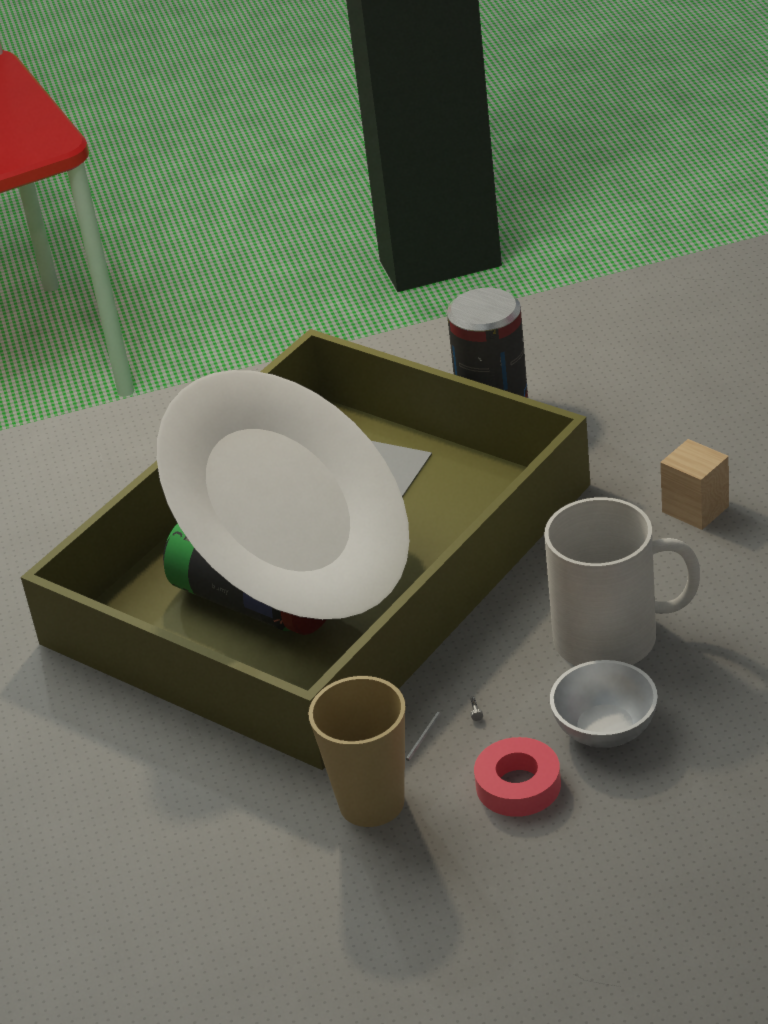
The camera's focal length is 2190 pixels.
To grasp the cup at (368, 762), the gripper must open about 0.06 m.
Measured end to end, the cup at (368, 762) is approximately 0.11 m.
Measured across, the bowl at (603, 702) comes to 0.08 m.
A grasp on the mug at (609, 591) requires a jaw opening of about 0.12 m.
